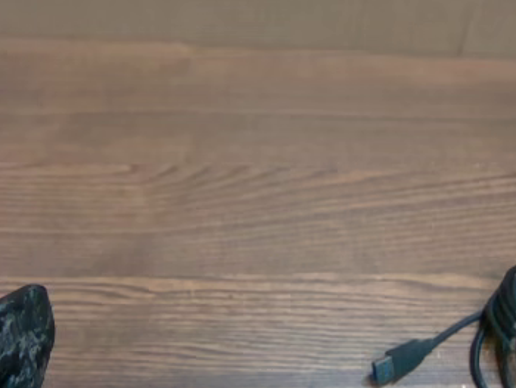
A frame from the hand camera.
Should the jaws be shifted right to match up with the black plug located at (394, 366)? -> Yes.
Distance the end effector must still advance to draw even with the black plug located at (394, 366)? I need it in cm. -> 12.7
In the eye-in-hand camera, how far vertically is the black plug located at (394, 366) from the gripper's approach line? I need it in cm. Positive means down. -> +17.2
